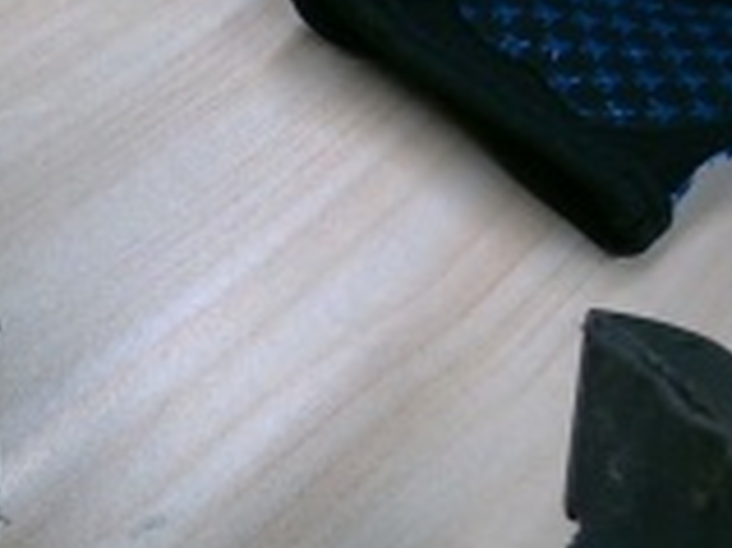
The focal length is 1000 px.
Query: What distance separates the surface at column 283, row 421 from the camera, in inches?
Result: About 5.0 in.
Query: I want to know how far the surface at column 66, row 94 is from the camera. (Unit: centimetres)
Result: About 14.6 cm.
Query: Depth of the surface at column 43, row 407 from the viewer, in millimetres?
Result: About 119 mm.
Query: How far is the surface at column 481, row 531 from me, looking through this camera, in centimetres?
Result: About 12.6 cm.
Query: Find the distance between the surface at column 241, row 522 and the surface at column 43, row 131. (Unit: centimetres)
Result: About 6.4 cm.
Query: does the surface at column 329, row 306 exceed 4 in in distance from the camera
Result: Yes.
